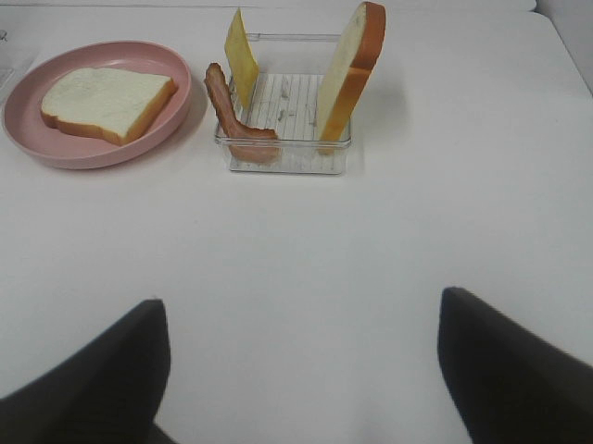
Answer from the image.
<question>Range to the surface at (422, 410) (cm)?</question>
<answer>32.5 cm or so.</answer>
<question>What is the true 3D distance from the surface at (301, 233) to the surface at (296, 108) (cm)?</question>
<answer>About 17.8 cm apart.</answer>
<question>distance camera the surface at (301, 93)
(Unit: cm)</question>
<answer>Depth: 55.2 cm.</answer>
<question>Tell me how far into the scene the surface at (301, 233) sits, measured from the camera. (Unit: cm)</question>
<answer>Depth: 42.3 cm.</answer>
<question>What margin of depth does the surface at (122, 105) have over the surface at (316, 247) (cm)?</question>
<answer>9.1 cm more distance.</answer>
<question>Can you tell if the surface at (296, 108) is closer to the camera than the surface at (410, 308)? Write 1 for yes and 0 for no.</question>
<answer>0</answer>
<question>Can you measure the surface at (122, 105) to the surface at (316, 247) (cm)?</question>
<answer>Close to 26.7 cm.</answer>
